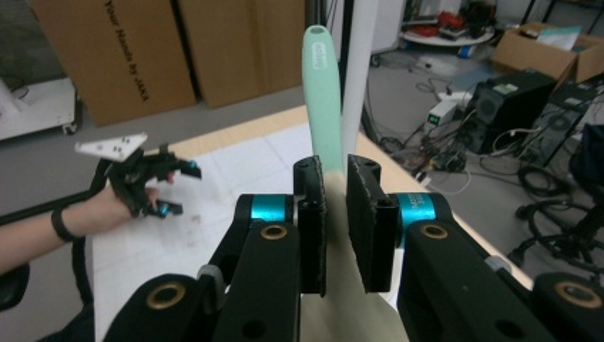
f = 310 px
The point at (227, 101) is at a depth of 2.075 metres.
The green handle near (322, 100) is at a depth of 0.165 metres.
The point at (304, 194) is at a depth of 0.094 metres.
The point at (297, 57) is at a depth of 2.152 metres.
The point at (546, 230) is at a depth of 1.295 metres.
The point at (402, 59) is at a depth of 2.600 metres.
